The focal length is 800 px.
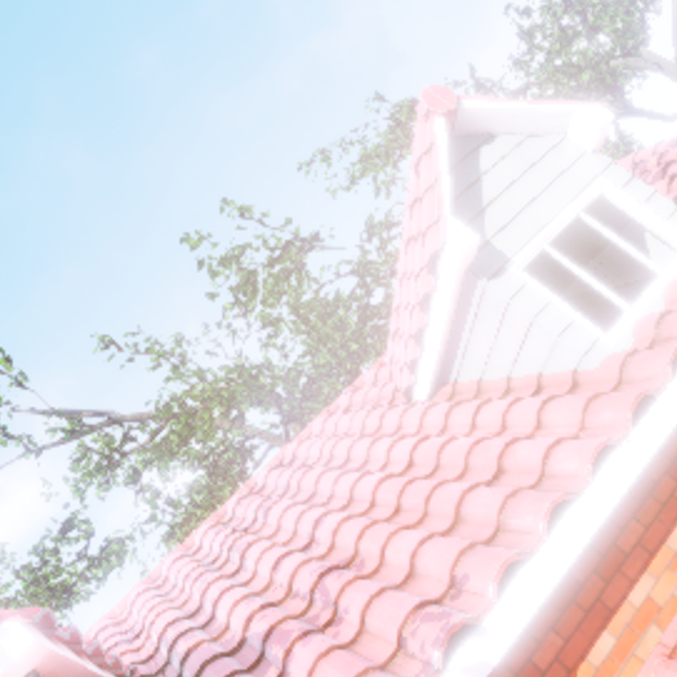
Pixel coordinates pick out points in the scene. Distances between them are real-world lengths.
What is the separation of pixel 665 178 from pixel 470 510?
5526 mm

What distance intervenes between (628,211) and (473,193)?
57.1 inches

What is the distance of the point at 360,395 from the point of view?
411 inches

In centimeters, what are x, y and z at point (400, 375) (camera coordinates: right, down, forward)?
(79, 42, 932)

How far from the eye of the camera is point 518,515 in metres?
5.11

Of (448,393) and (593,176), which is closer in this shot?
(593,176)

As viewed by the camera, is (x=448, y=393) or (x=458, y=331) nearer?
(x=458, y=331)

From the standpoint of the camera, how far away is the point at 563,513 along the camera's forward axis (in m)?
4.98

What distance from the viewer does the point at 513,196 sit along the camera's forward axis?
693 cm

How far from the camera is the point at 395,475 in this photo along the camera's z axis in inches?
287

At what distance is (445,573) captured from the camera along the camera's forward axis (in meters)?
5.18

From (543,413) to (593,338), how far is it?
740 mm

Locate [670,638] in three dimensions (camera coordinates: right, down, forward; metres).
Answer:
(2.23, 1.99, 5.12)

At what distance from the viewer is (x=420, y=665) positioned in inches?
183

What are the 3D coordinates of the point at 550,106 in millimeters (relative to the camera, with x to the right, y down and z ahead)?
(1967, -2128, 7002)

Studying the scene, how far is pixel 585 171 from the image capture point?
23.2 feet

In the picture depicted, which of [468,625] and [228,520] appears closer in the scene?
[468,625]

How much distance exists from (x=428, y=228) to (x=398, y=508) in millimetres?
2338

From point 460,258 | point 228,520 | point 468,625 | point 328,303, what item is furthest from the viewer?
point 328,303

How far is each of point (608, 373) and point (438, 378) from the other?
2.67m

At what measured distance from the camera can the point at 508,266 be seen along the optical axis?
6570 mm

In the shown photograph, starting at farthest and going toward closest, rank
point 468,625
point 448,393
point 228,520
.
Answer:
1. point 228,520
2. point 448,393
3. point 468,625

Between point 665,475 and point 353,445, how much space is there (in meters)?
3.77
